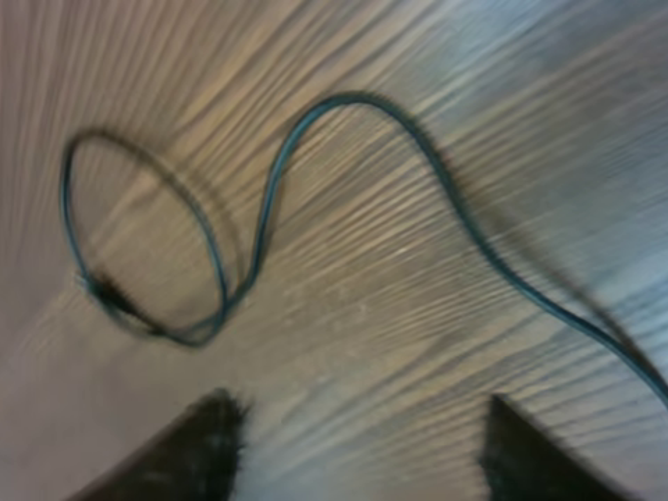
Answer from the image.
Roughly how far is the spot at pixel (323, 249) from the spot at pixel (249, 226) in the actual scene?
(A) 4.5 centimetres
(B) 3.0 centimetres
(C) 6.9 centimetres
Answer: A
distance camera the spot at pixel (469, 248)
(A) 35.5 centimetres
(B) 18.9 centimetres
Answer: B
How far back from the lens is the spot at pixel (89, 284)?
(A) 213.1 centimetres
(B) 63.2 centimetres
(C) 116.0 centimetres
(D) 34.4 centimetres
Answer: D
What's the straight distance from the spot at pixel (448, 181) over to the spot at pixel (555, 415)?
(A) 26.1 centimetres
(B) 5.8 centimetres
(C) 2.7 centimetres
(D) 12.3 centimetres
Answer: D
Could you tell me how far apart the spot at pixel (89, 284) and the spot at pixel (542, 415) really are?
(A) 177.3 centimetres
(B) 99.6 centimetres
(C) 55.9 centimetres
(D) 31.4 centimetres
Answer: D
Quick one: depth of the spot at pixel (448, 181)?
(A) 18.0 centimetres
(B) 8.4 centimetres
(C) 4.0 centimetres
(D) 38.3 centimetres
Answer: A
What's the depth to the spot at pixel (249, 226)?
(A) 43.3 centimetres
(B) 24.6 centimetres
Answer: B
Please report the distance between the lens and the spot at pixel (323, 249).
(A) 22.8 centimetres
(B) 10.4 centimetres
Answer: A
